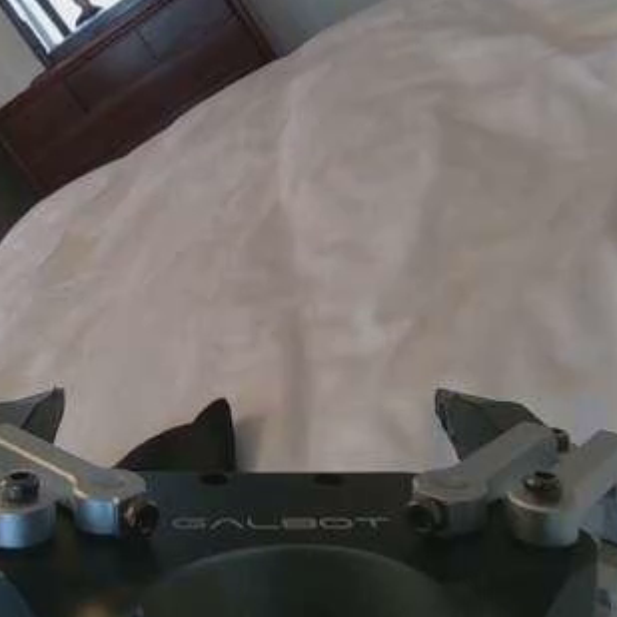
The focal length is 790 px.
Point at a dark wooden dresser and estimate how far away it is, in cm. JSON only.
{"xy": [190, 40], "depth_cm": 306.1}
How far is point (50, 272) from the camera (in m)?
1.006
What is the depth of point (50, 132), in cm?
322.2
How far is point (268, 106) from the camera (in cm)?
113.3
